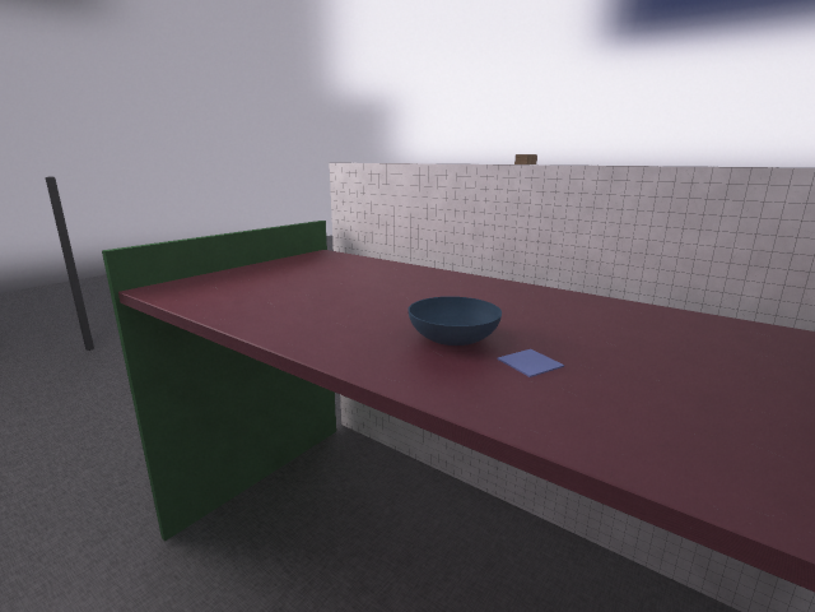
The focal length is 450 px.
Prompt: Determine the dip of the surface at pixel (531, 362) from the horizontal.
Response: 0°

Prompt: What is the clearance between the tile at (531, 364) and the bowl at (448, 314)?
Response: 45mm

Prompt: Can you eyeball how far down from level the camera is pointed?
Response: 18°

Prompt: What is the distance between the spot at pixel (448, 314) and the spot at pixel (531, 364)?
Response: 218mm

